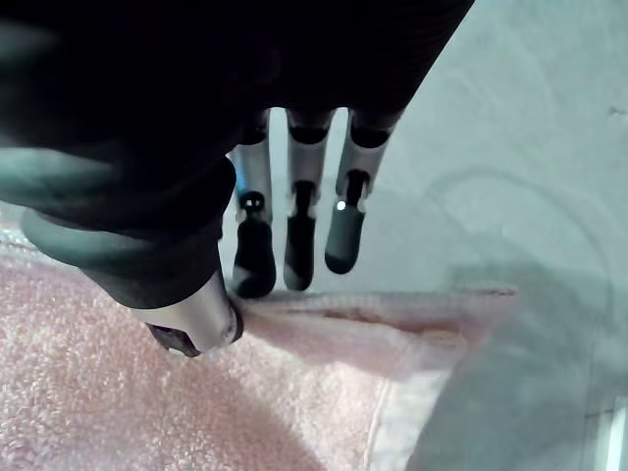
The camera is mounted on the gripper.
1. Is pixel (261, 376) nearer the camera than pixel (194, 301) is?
No.
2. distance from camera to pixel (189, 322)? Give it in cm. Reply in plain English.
The camera sees pixel (189, 322) at a depth of 8.6 centimeters.
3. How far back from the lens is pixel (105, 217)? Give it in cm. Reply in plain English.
The estimated depth of pixel (105, 217) from the camera is 4.9 centimeters.
